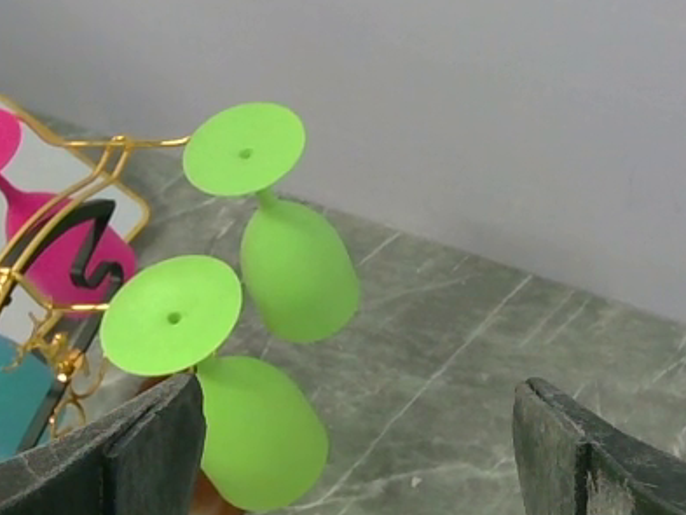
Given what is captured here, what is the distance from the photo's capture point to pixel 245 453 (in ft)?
1.317

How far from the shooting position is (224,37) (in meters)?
0.685

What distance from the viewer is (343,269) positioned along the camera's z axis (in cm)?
50.1

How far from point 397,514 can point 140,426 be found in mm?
482

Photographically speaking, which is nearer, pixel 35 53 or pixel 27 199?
pixel 27 199

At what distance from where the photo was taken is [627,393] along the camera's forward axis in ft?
1.971

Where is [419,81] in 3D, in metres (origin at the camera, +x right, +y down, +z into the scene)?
(0.067, -0.152, 0.603)

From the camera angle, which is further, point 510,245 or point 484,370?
point 510,245

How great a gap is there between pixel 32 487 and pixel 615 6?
1.591ft

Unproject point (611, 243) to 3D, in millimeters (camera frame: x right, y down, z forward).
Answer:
(247, -13, 619)

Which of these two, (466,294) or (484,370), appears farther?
(466,294)

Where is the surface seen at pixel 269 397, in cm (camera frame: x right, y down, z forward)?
(-4.4, 8.4, 40.9)

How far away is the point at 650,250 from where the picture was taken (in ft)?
1.979

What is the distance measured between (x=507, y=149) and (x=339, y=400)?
0.272 metres

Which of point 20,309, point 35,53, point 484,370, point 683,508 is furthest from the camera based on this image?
point 35,53

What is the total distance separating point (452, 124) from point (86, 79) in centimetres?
47.5

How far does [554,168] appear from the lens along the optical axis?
0.594 metres

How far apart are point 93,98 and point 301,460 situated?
619mm

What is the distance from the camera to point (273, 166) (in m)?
0.406

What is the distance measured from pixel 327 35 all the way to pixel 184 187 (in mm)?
301

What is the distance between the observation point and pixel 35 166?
745mm

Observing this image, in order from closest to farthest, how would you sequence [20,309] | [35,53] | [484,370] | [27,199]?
[27,199] < [484,370] < [20,309] < [35,53]

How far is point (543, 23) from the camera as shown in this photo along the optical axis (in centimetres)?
50.4
